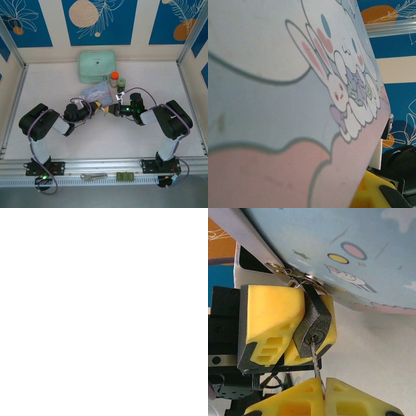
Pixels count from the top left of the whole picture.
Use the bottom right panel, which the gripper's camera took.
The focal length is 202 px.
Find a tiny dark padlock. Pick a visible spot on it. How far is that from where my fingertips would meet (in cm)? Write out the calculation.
Where the fingertips would meet: at (324, 388), depth ~ 9.4 cm
Tiny dark padlock: at (314, 327), depth ~ 10.3 cm
Forward = object depth - fingertip depth = 10.3 - 9.4 = 0.9 cm
Right of the fingertips ~ -0.5 cm
Down from the fingertips ~ -2.8 cm
Straight-line distance = sqrt(forward**2 + right**2 + down**2) = sqrt(0.9**2 + (-0.5)**2 + (-2.8)**2) = 3.0 cm
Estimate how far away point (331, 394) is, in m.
0.07
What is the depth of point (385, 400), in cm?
18.1
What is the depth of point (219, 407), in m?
0.38
